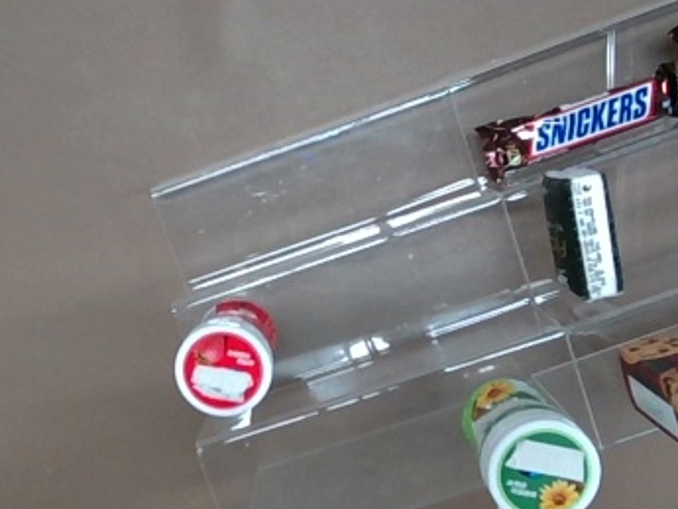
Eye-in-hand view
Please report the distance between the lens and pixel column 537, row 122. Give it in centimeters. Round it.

49 centimeters

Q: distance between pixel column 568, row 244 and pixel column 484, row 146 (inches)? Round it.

4 inches

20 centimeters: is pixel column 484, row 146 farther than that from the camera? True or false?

true

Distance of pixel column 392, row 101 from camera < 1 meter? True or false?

true

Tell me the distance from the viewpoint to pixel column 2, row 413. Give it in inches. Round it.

23 inches

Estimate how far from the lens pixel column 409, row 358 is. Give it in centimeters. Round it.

58 centimeters

